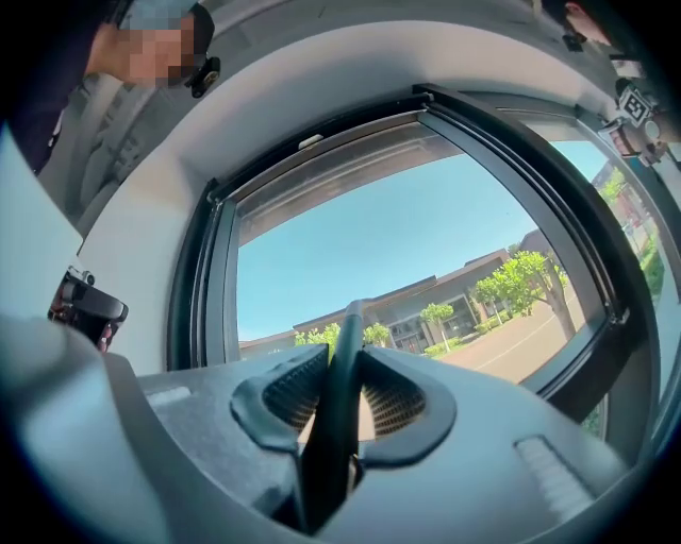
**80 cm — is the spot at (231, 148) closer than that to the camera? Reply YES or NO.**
YES.

